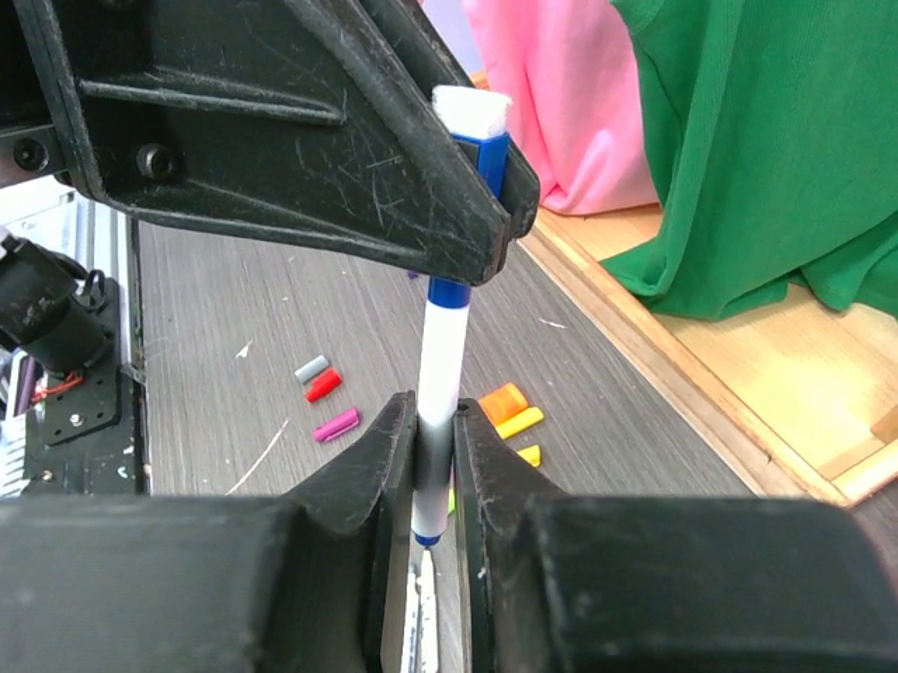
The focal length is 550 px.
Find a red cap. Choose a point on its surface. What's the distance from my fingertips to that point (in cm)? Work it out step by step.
Where the fingertips would meet: at (433, 409), depth ≈ 14.9 cm
Red cap: at (329, 379), depth ≈ 47.7 cm
Forward = object depth - fingertip depth = 47.7 - 14.9 = 32.8 cm
Right of the fingertips ≈ -9.5 cm
Down from the fingertips ≈ 1.4 cm
Total distance = sqrt(forward^2 + right^2 + down^2) = sqrt(32.8^2 + (-9.5)^2 + 1.4^2) = 34.2 cm
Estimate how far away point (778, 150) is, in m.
0.303
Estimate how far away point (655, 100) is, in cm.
30.6
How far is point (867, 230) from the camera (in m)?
0.393
